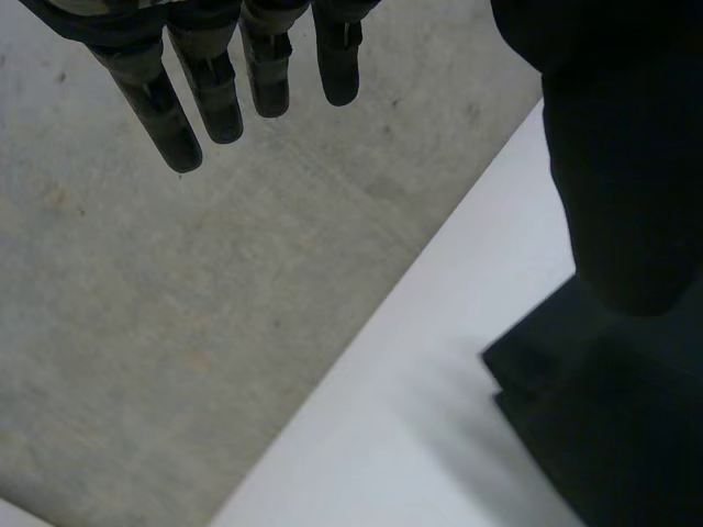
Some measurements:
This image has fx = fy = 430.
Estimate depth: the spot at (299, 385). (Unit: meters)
0.597m
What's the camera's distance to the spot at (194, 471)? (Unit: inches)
22.4in
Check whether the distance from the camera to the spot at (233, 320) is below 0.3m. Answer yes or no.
No
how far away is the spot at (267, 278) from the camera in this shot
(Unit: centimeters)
57.7cm
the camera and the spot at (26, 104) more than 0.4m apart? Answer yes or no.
Yes
